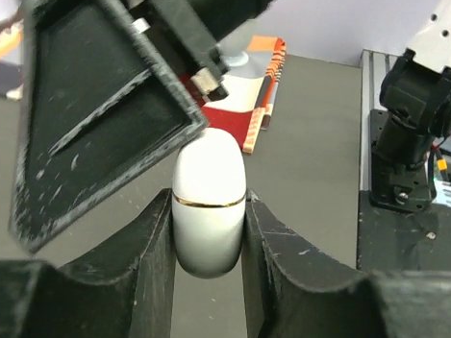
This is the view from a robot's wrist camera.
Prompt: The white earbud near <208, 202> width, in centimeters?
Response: 2

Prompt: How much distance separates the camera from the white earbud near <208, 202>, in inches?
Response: 4

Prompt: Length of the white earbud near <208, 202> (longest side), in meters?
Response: 0.05

